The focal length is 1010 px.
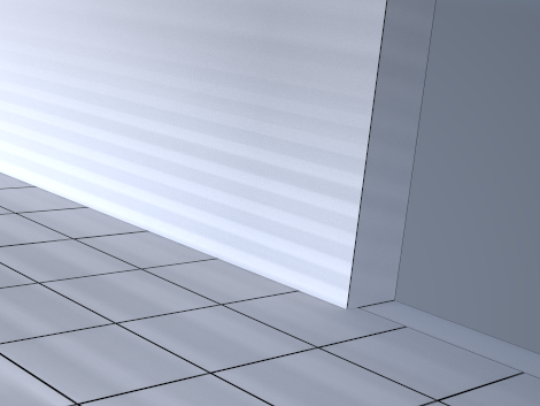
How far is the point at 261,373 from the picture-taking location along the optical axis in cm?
391

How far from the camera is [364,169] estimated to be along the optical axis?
15.4 feet

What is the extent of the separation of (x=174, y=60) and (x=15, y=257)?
1426 mm

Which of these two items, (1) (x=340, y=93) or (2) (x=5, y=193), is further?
(2) (x=5, y=193)

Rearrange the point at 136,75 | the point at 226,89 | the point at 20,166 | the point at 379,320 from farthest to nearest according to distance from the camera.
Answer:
the point at 20,166
the point at 136,75
the point at 226,89
the point at 379,320

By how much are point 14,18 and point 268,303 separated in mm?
3145

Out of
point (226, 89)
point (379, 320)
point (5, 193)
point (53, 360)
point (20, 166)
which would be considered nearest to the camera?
point (53, 360)

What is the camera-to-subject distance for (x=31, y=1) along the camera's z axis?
6607mm

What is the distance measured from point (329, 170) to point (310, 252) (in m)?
0.42

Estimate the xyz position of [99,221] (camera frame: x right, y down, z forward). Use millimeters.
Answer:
(-1011, 108, 5957)

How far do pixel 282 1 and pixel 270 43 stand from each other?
22 cm

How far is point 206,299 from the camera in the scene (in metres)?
4.73

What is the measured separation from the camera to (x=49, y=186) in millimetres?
6580

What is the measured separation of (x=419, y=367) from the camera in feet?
13.7

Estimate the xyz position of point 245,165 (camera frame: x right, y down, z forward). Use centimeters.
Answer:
(-13, -20, 526)

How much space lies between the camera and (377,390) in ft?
12.8

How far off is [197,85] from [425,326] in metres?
1.80

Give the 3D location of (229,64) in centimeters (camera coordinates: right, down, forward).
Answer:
(-22, -73, 530)

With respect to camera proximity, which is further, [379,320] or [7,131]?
[7,131]

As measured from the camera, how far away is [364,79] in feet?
15.3

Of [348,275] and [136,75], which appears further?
[136,75]

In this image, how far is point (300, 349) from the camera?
166 inches

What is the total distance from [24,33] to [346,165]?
2.93m
